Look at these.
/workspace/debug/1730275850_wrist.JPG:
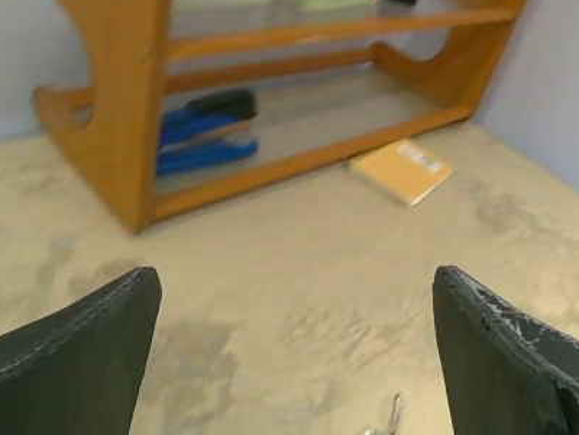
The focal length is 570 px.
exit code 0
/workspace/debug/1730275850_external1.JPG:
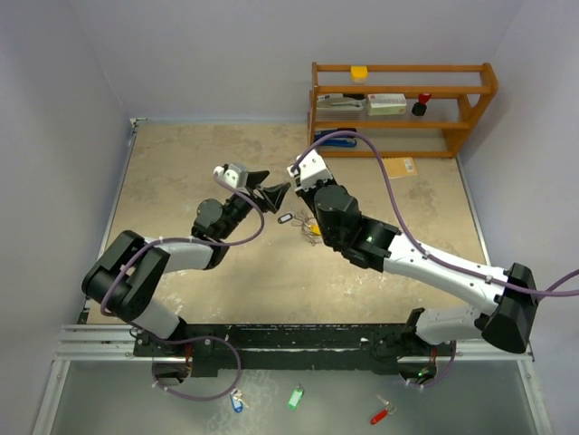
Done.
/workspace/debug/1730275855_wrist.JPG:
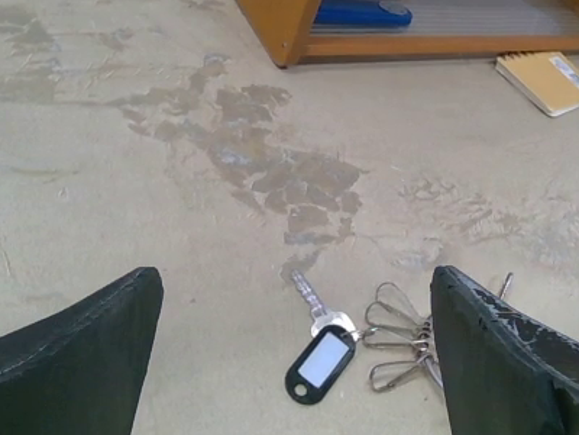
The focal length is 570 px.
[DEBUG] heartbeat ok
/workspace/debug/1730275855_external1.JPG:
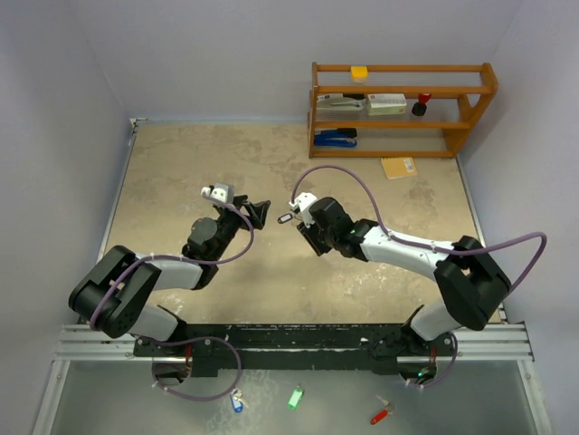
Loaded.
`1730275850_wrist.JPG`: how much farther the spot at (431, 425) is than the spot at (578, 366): 29.3 centimeters
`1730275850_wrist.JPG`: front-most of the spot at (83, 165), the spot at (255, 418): the spot at (255, 418)
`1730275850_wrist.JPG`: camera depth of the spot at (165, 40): 34.8 centimeters
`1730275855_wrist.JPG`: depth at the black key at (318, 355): 29.8 centimeters
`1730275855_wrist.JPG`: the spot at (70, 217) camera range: 31.0 centimeters
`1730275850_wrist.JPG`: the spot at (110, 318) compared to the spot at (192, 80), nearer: the spot at (110, 318)
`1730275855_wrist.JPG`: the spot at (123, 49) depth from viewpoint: 40.6 centimeters
